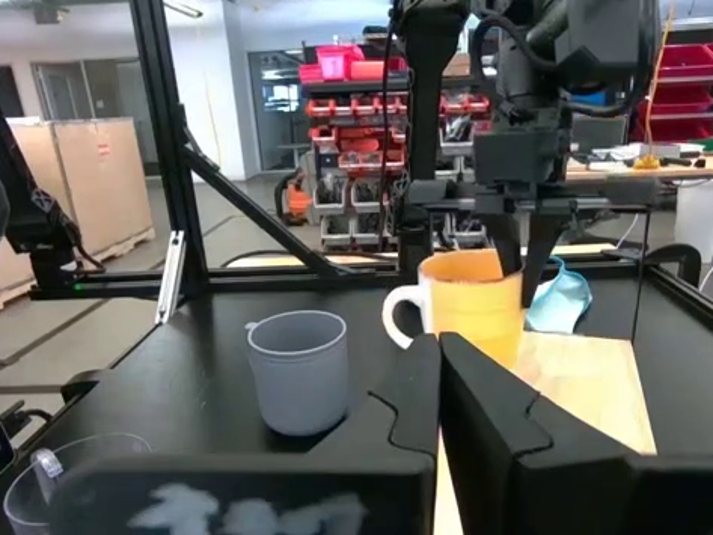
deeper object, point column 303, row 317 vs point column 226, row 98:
point column 226, row 98
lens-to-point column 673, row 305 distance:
623 millimetres
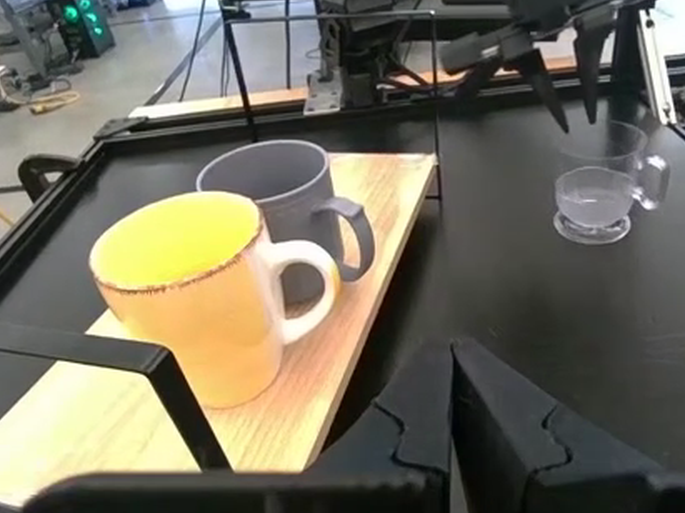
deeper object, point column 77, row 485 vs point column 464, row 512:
point column 464, row 512
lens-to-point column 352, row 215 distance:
320 millimetres
